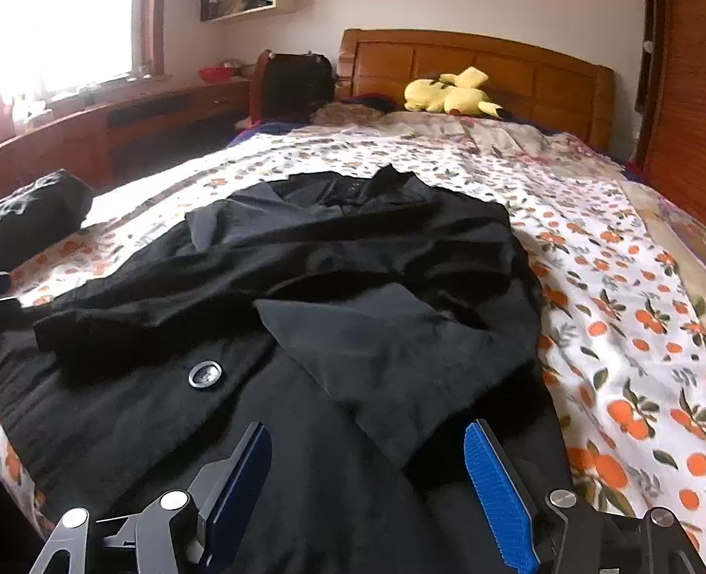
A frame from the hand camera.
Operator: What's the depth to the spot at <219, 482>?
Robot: From the lens, the spot at <219, 482> is about 7.4 cm away.
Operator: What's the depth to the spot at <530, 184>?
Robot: From the lens, the spot at <530, 184> is about 75.8 cm away.
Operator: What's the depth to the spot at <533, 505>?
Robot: From the lens, the spot at <533, 505> is about 6.1 cm away.
